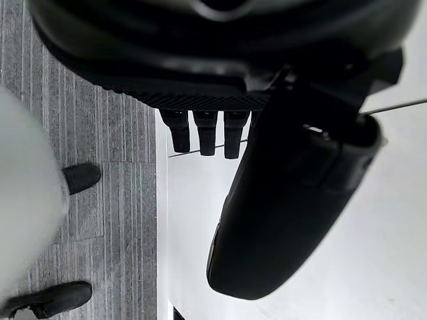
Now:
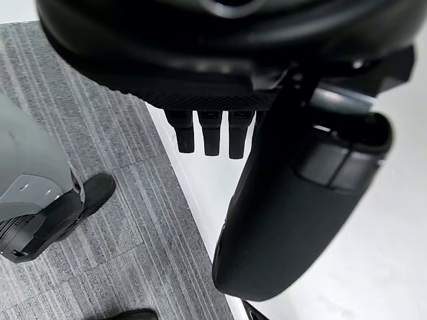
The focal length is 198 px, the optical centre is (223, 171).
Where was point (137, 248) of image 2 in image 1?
[95, 239]
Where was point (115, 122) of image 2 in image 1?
[122, 121]
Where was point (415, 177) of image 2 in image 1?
[319, 267]
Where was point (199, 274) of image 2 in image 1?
[141, 280]
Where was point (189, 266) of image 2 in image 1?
[136, 270]
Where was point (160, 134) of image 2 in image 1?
[157, 145]
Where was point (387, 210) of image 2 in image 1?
[301, 279]
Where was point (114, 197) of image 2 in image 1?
[93, 186]
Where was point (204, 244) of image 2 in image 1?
[157, 253]
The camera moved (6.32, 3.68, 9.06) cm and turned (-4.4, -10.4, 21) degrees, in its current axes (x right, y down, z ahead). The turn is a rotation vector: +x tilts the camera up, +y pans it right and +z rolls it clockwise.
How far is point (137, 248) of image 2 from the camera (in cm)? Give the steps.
In image 1: (95, 239)
Lens distortion: small
Corrected for the turn = (95, 239) rotated by (4.4, 10.4, -21) degrees = (169, 249)
Shift in x = 169 - 137 = 32 px
Pixels from centre = 169 - 223 = -54 px
Depth = (focal length * move right - pixels from centre * move ahead) / shift = (198 * 6.32 - (-54) * 9.06) / 32 = (1251.36 - (-489.24)) / 32 = 1740.6 / 32 = 54.4 cm
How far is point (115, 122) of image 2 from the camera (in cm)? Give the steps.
In image 1: (122, 121)
Lens distortion: small
Corrected for the turn = (122, 121) rotated by (4.4, 10.4, -21) degrees = (149, 141)
Shift in x = 149 - 115 = 34 px
Pixels from centre = 149 - 223 = -74 px
Depth = (focal length * move right - pixels from centre * move ahead) / shift = (198 * 6.32 - (-74) * 9.06) / 34 = (1251.36 - (-670.44)) / 34 = 1921.8 / 34 = 56.5 cm
